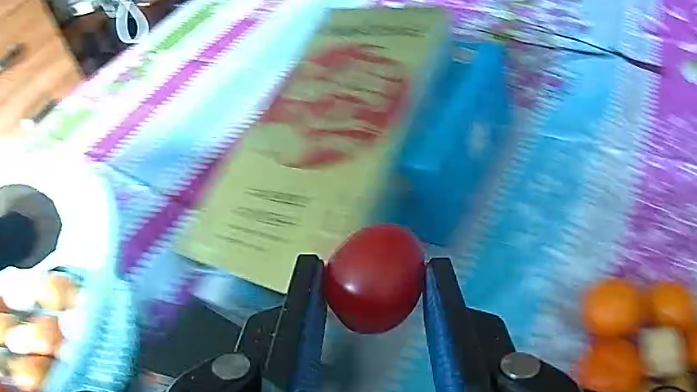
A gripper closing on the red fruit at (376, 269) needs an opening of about 2.6 cm.
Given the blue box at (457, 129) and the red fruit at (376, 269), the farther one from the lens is the blue box.
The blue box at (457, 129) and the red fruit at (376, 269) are 26.0 cm apart.
